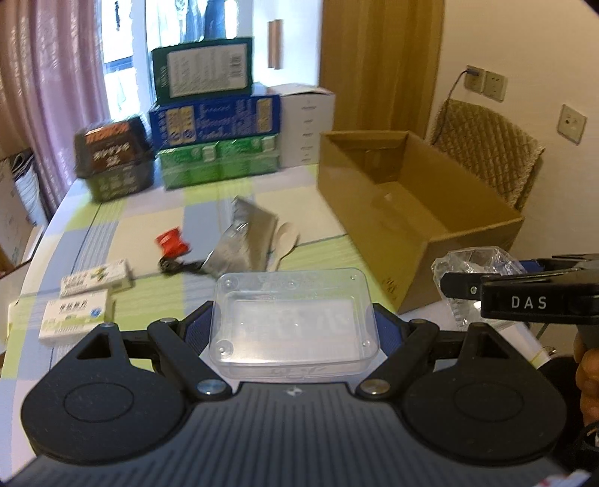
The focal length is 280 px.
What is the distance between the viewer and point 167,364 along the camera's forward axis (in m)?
0.070

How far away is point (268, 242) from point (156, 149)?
32.6 centimetres

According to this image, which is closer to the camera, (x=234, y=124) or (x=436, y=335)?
(x=436, y=335)

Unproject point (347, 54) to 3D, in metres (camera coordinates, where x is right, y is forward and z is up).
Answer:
(0.159, 0.692, 0.551)

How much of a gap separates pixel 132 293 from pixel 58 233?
11.90 inches

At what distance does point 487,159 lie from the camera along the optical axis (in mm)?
693

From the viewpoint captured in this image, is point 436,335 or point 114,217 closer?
point 436,335

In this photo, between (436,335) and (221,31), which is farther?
(221,31)

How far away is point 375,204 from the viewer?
35.8 centimetres

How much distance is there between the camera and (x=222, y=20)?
1593mm

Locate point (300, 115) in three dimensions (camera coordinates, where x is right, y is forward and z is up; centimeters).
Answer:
(1.4, 59.2, 27.9)

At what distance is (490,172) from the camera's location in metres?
0.688

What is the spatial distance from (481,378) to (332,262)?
376 mm

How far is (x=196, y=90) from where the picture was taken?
18.57 inches

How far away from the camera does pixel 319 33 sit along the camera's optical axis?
2.084 feet

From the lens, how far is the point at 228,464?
37 millimetres

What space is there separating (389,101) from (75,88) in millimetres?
1544
